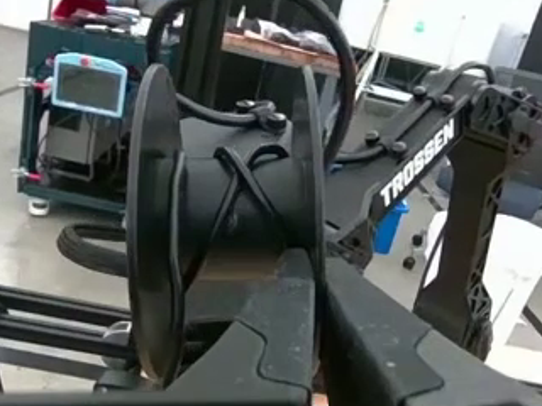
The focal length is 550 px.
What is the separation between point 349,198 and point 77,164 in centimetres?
246.0

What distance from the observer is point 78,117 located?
247.3 cm

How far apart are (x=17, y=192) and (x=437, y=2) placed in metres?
3.766

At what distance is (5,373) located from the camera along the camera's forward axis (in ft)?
5.311

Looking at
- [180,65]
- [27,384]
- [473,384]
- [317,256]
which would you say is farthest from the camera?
[27,384]

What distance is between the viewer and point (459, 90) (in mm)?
434

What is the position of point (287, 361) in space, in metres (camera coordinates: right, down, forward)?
(0.002, 0.019, 0.065)

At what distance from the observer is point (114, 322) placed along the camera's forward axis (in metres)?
0.684

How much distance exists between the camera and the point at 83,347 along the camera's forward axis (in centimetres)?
63.5

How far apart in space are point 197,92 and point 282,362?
48.9 centimetres

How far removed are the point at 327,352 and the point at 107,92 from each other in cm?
232.1

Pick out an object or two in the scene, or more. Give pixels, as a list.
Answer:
- black disc (226, 242)

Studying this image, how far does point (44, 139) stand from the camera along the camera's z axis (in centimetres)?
249.6

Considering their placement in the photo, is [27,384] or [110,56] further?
[110,56]

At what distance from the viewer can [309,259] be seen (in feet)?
0.343

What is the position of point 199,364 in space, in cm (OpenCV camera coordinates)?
(-0.8, 1.9, 6.5)

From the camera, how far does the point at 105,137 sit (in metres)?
2.658

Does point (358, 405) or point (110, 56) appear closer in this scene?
point (358, 405)
